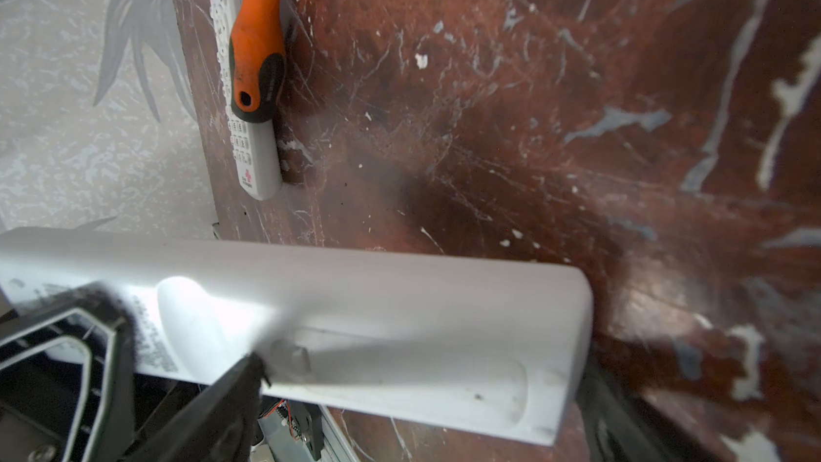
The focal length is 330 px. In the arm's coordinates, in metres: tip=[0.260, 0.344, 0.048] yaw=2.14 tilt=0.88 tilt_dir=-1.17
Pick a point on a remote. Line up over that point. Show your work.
Remote: at (363, 323)
Spot straight below the gripper: (410, 372)
Error right in the picture ≈ -0.003 m
Error up in the picture ≈ 0.021 m
Picture right, in the arm's axes = (cos(yaw), sin(yaw)) = (cos(2.14), sin(2.14)) = (-0.539, 0.842)
Picture up, in the arm's axes = (-sin(yaw), cos(yaw)) = (-0.842, -0.539)
Move = error right × picture right + error up × picture up = -0.003 × (-0.539, 0.842) + 0.021 × (-0.842, -0.539) = (-0.016, -0.014) m
New position = tip + move = (0.260, 0.344) + (-0.016, -0.014) = (0.244, 0.330) m
Distance to move = √((-0.016)² + (-0.014)²) = 0.021 m
Already lined up (within 0.02 m)? 0.021 ≥ 0.02, so no
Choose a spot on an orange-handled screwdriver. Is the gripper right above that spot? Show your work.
Orange-handled screwdriver: at (256, 24)
Spot straight below the gripper: (410, 372)
Error right in the picture ≈ -0.146 m
Error up in the picture ≈ 0.096 m
Picture right, in the arm's axes = (cos(yaw), sin(yaw)) = (cos(2.14), sin(2.14)) = (-0.539, 0.842)
Picture up, in the arm's axes = (-sin(yaw), cos(yaw)) = (-0.842, -0.539)
Move = error right × picture right + error up × picture up = -0.146 × (-0.539, 0.842) + 0.096 × (-0.842, -0.539) = (-0.002, -0.175) m
New position = tip + move = (0.260, 0.344) + (-0.002, -0.175) = (0.258, 0.169) m
Distance to move = √((-0.002)² + (-0.175)²) = 0.175 m
Lined up (within 0.02 m)? 0.175 ≥ 0.02, so no
